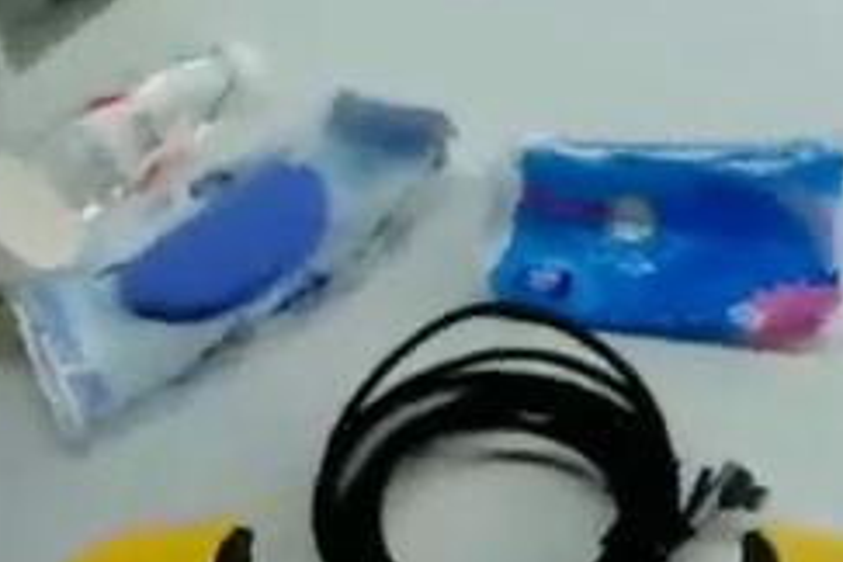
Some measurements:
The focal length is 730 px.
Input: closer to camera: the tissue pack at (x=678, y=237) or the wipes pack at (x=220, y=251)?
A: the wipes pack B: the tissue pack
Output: B
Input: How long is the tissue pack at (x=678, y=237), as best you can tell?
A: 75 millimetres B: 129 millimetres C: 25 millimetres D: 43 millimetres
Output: B
